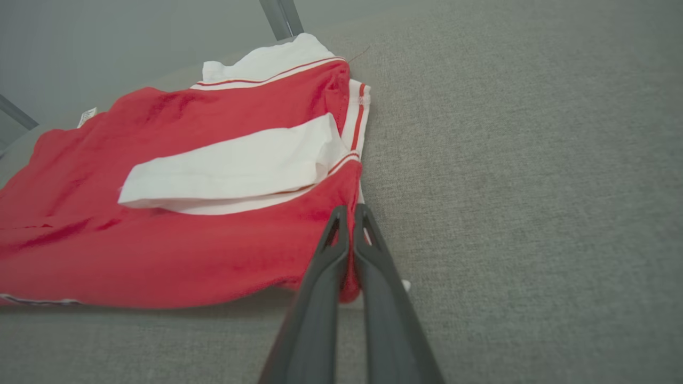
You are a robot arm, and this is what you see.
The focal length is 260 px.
### What distance separates pixel [601, 126] from the camera? Roughly is fine. Don't use digits.
fourteen centimetres

### Is pixel [502, 134] more than 40 centimetres from where the picture was taken? True or false?
false

### How much distance separates the camera from pixel [614, 86]? Roughly is fine. Don't use digits.
fifteen centimetres

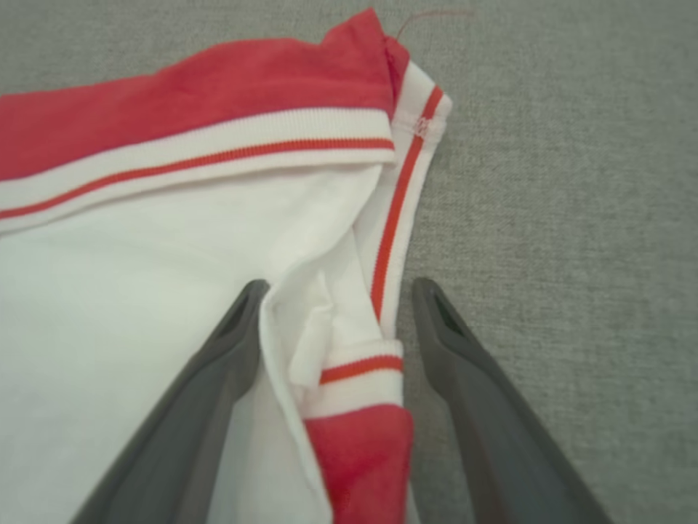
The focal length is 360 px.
### What distance separates pixel [555, 70] from the camera? Roughly is fine. Don't use digits.
thirteen centimetres

### Is pixel [210, 172] more than 30 centimetres from where the picture was taken? True or false?
false

### How much distance separates the camera from pixel [651, 158]? Roughly is fine. Don't use digits.
eleven centimetres

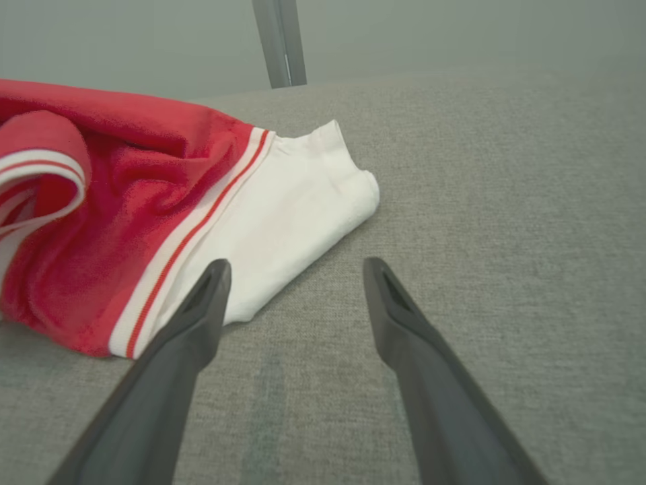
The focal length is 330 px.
### What distance separates pixel [180, 48] from the camera? Roughly is fine. Don't use digits.
fifty-four centimetres

### Is pixel [232, 402] more than 5 centimetres from where the picture was taken? True or false?
true

### How much distance separates the camera from pixel [287, 40]? Roughly is fine. Don't use digits.
fifty-four centimetres

